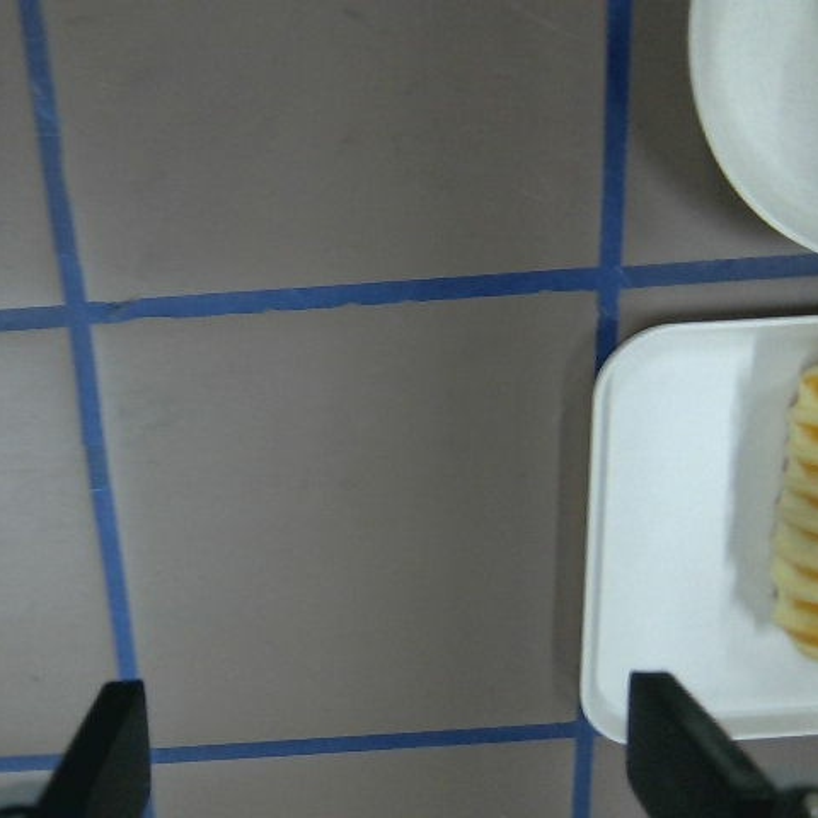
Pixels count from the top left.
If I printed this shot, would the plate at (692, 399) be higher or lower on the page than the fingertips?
higher
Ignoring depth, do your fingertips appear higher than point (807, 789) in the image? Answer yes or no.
yes
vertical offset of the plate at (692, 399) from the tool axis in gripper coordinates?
3.9 centimeters up
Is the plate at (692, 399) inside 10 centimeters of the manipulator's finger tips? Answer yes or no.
no
